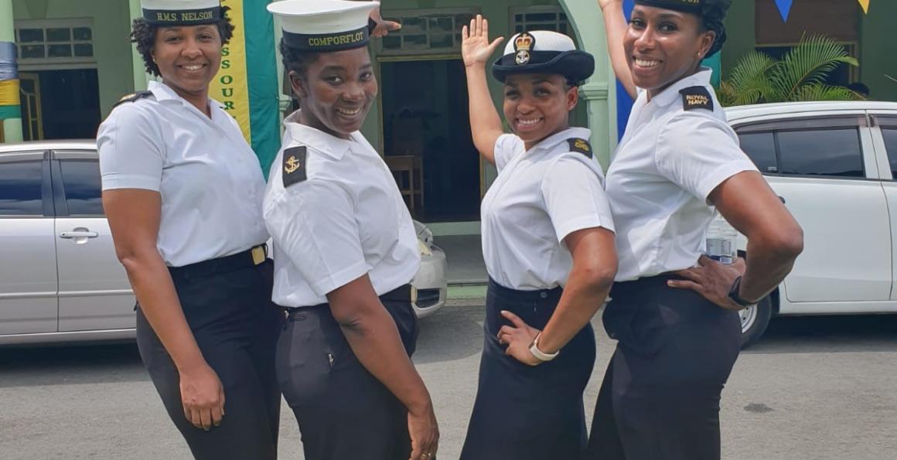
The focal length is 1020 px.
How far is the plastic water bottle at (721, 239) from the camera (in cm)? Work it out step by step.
Endpoints: (721, 216), (720, 263)
True size: about 12.5 cm
Size in the image = sqrt((721 - 720)^2 + (263 - 216)^2) = 47 px
Depth = focal length * true size / size in the image = 1020 * 12.5 / 47 = 271.3 cm
